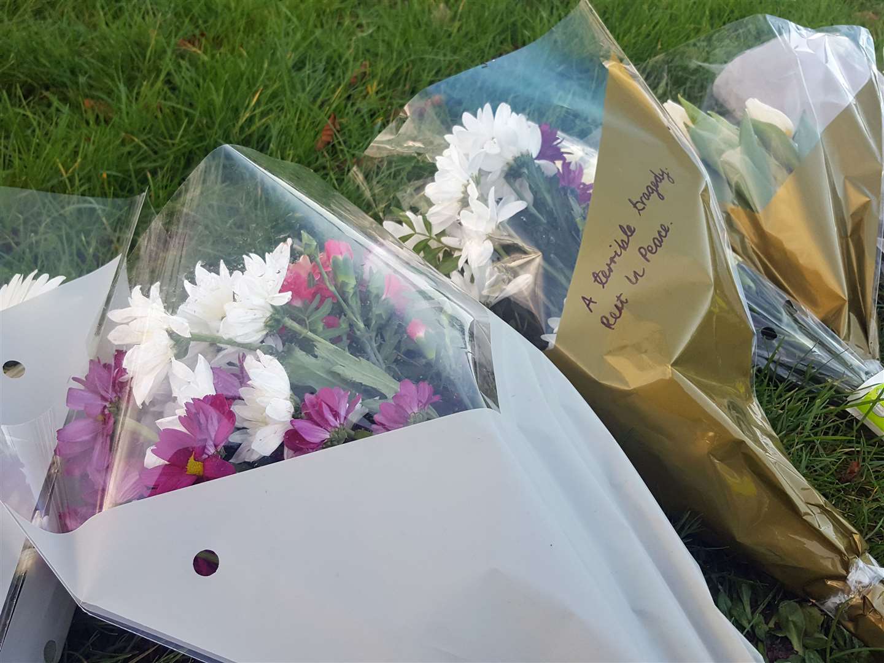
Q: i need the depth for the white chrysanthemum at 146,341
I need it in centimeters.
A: 60.2
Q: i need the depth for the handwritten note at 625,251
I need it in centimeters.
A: 71.1
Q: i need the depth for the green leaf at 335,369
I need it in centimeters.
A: 59.4
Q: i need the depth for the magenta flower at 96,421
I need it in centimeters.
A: 60.2
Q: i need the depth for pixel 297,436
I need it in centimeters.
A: 57.6
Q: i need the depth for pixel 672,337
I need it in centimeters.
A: 69.2
